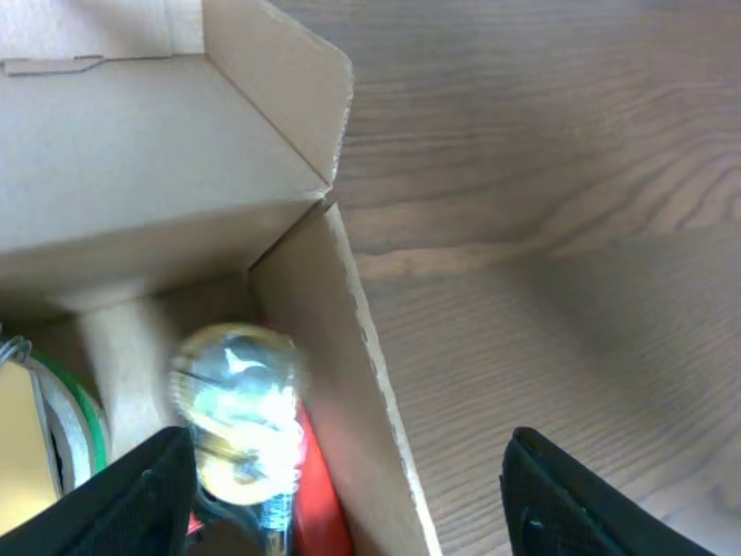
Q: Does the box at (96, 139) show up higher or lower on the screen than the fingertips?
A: In the photo, the box at (96, 139) appears higher than the fingertips.
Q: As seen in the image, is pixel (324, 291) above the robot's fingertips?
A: Yes.
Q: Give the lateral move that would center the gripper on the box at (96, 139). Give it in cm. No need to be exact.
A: Approximately 8 cm left.
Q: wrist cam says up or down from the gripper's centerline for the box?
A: Needs to go up.
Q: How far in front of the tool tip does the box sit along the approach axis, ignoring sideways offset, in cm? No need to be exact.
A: Around 9 cm forward.
